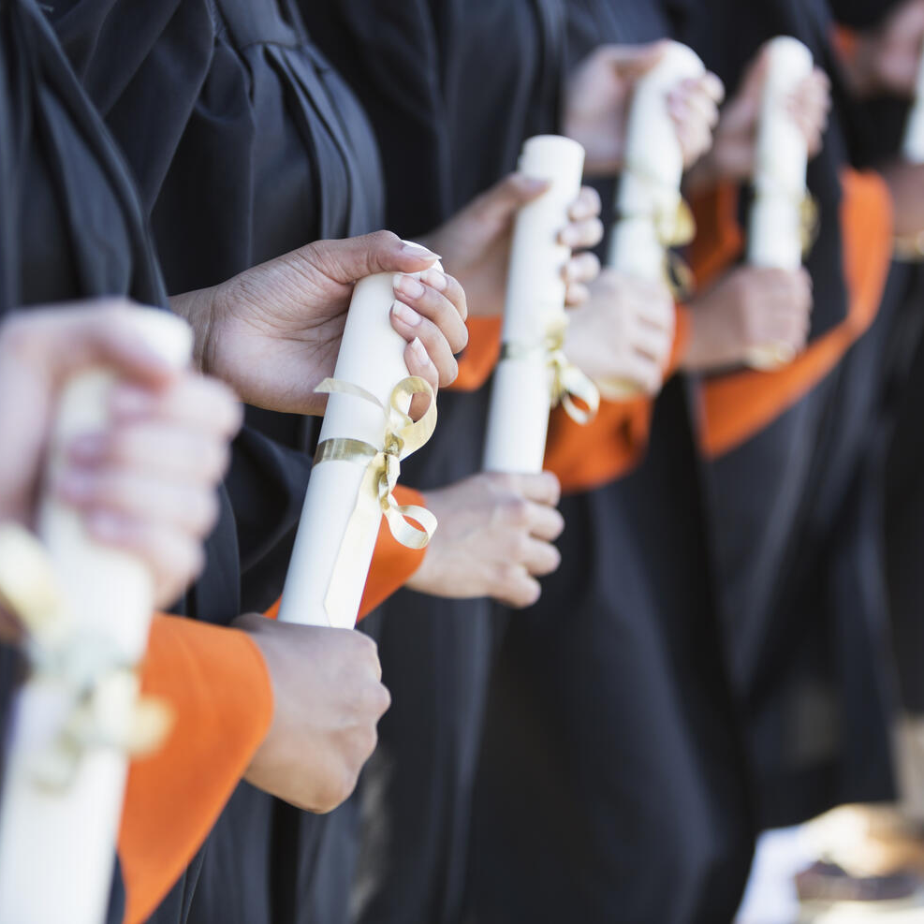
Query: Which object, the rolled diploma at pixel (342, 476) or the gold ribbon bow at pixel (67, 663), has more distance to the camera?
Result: The rolled diploma is further away.
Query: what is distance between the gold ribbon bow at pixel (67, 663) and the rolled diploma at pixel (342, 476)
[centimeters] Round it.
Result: Best guess: 32 cm.
